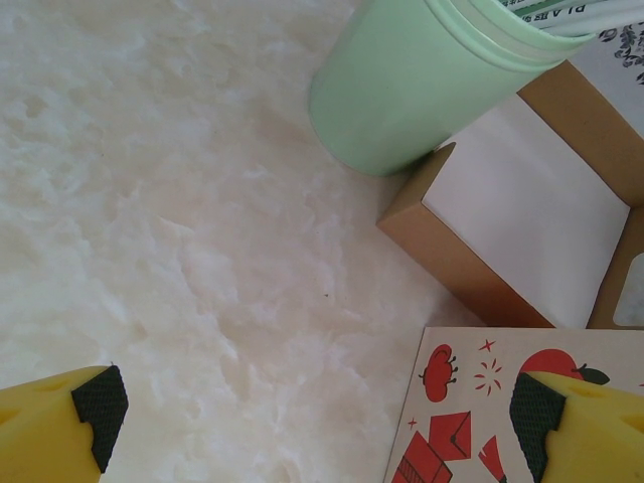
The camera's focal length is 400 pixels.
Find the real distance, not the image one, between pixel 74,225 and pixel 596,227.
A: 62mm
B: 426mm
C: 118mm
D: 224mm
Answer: B: 426mm
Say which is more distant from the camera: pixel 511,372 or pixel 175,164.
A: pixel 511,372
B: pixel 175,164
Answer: B: pixel 175,164
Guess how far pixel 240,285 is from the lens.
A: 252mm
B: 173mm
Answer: A: 252mm
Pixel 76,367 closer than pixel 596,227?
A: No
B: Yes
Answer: B: Yes
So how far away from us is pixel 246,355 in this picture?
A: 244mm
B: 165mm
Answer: A: 244mm
